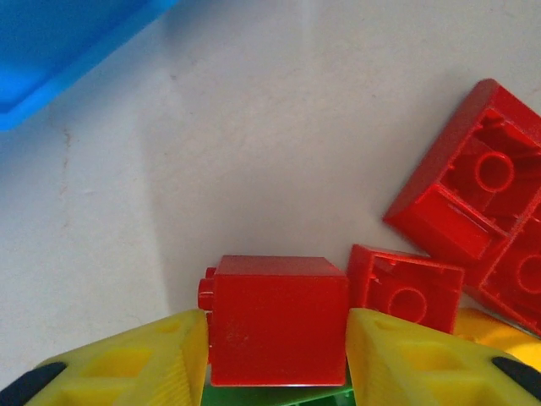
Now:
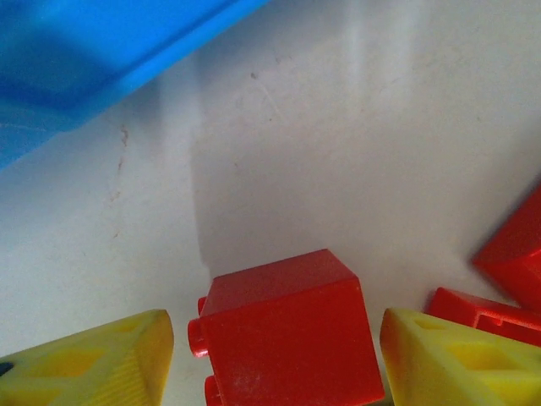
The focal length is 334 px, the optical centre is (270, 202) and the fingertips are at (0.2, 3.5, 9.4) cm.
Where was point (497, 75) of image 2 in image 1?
[384, 57]
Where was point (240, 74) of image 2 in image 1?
[162, 76]
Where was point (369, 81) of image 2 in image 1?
[274, 73]
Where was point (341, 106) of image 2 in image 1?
[252, 96]
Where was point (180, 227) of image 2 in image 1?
[131, 217]
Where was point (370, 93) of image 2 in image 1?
[276, 82]
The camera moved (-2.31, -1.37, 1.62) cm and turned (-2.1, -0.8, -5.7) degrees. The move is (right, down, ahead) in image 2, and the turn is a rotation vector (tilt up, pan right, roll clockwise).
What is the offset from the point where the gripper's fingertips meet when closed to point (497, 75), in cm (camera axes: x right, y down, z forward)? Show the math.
Same point in image 1: (384, 57)
Lens distortion: small
Corrected for the turn = (384, 57) rotated by (2.1, 0.8, 5.7) degrees = (406, 54)
Parallax in x = 406 - 497 = -91 px
Pixels from centre = 406 - 270 = 136 px
Depth = (focal length · move right - pixels from centre · move ahead) / parallax = (334 · (-2.31) - 136 · 1.62) / (-91) = (-771.54 - 220.32) / (-91) = -991.86 / (-91) = 10.9 cm
Right of the camera = (x - centre x) · depth / focal length = (497 - 270) · 10.9 / 334 = 7.4 cm
Down from the camera = (y - centre y) · depth / focal length = (75 - 202) · 10.9 / 334 = -4.1 cm
Offset = (right, down, depth) - fingertips = (7.4, -4.1, 10.9) - (0.2, 3.5, 9.4) = (7.2, -7.6, 1.5) cm
Would the fingertips close on that exact spot? no
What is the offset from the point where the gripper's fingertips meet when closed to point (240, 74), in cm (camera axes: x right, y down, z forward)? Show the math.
Same point in image 1: (162, 76)
Lens distortion: small
Corrected for the turn = (162, 76) rotated by (2.1, 0.8, 5.7) degrees = (179, 52)
Parallax in x = 179 - 240 = -61 px
Pixels from centre = 179 - 270 = -91 px
Depth = (focal length · move right - pixels from centre · move ahead) / parallax = (334 · (-2.31) - (-91) · 1.62) / (-61) = (-771.54 - (-147.42)) / (-61) = -624.12 / (-61) = 10.2 cm
Right of the camera = (x - centre x) · depth / focal length = (240 - 270) · 10.2 / 334 = -0.9 cm
Down from the camera = (y - centre y) · depth / focal length = (74 - 202) · 10.2 / 334 = -3.9 cm
Offset = (right, down, depth) - fingertips = (-0.9, -3.9, 10.2) - (0.2, 3.5, 9.4) = (-1.1, -7.4, 0.8) cm
Would the fingertips close on that exact spot? no
